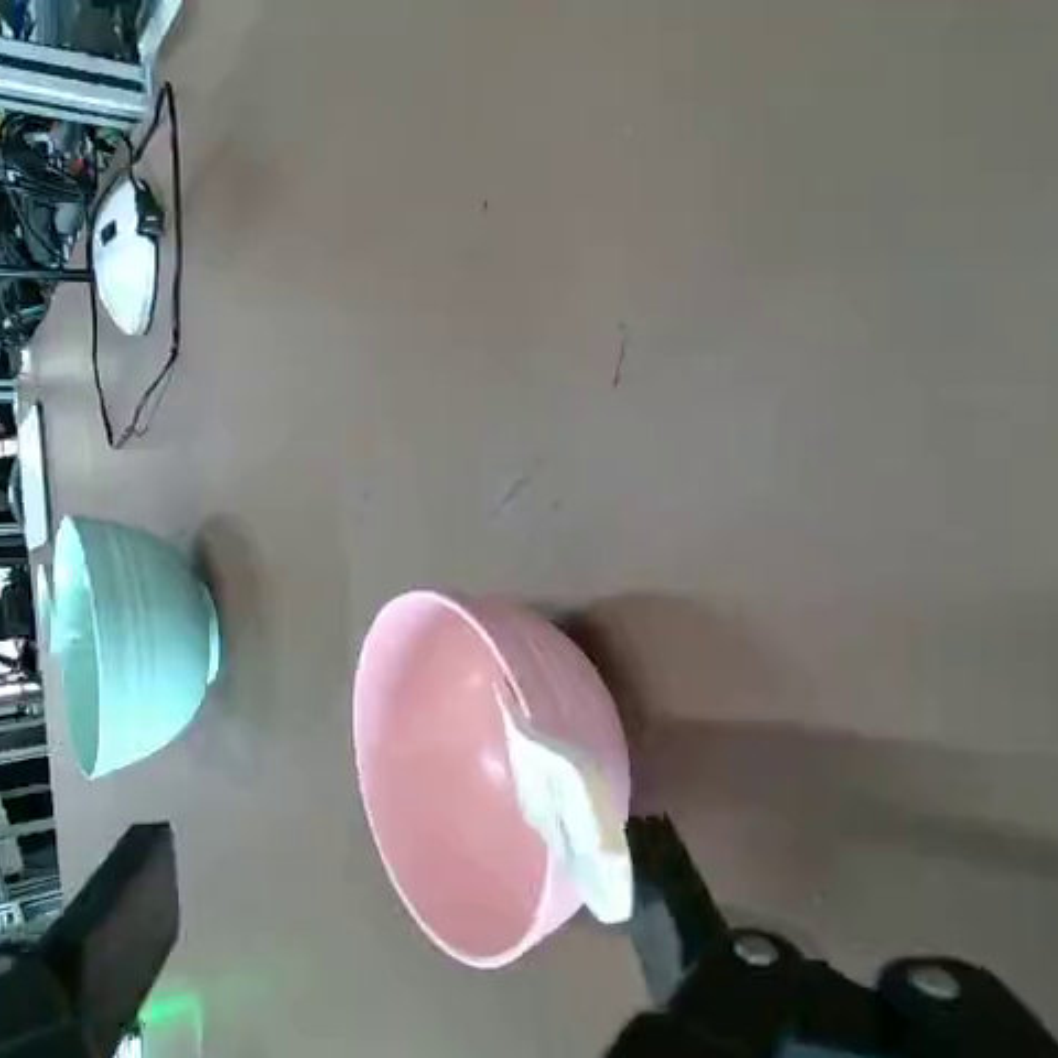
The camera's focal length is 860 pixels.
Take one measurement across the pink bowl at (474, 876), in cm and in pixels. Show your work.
Real span ≈ 10.1 cm
Opposite edges: (467, 601), (521, 954)
Span in pixels = √((521 - 467)² + (954 - 601)²) = 357 px
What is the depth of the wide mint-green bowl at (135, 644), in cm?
61.4
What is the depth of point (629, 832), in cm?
13.4
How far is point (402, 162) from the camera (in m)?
0.380
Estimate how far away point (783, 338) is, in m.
0.222
